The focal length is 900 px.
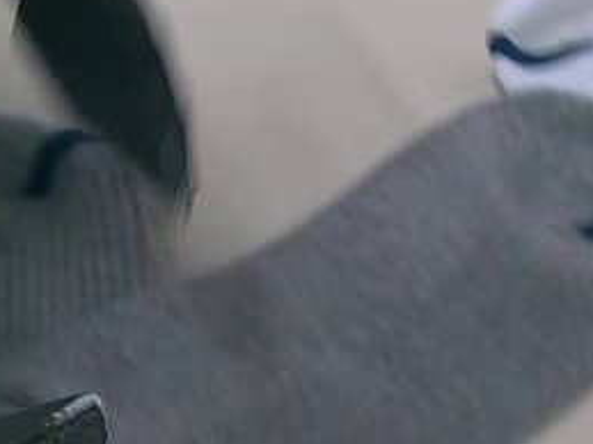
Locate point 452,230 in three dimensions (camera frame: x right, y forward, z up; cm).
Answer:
(3.8, 21.8, -0.2)

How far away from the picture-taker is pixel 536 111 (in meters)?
0.25

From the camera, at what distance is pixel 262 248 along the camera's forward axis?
21.6cm

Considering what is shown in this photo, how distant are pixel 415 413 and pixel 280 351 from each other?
3.2 centimetres

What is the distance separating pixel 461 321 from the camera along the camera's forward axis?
199 millimetres

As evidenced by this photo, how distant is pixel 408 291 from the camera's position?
0.674 feet

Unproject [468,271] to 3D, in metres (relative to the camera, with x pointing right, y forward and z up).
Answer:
(0.041, 0.209, -0.012)

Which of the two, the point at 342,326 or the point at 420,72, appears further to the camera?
the point at 420,72

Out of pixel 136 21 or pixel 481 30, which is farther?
pixel 481 30

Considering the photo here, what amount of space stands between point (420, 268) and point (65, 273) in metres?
0.08

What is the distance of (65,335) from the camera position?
195 mm

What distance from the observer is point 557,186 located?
8.99 inches

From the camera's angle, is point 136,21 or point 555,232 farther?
point 555,232

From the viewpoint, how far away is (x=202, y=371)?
0.615ft

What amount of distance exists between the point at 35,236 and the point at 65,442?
137mm

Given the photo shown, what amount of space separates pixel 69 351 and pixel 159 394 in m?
0.02

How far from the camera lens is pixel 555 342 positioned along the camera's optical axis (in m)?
0.20

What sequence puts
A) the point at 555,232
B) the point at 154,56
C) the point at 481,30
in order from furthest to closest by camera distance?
the point at 481,30 → the point at 555,232 → the point at 154,56

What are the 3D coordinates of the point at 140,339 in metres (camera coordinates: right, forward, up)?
(-0.033, 0.193, -0.026)

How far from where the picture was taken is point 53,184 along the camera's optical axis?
0.22 metres

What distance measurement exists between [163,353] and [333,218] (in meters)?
0.06

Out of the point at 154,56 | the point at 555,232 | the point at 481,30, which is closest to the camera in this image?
the point at 154,56

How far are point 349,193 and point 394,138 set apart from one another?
0.03m
